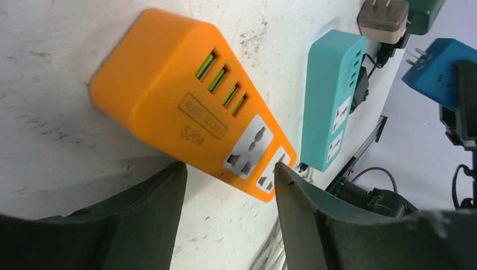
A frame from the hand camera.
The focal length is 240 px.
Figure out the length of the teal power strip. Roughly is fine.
Roughly 154 mm.
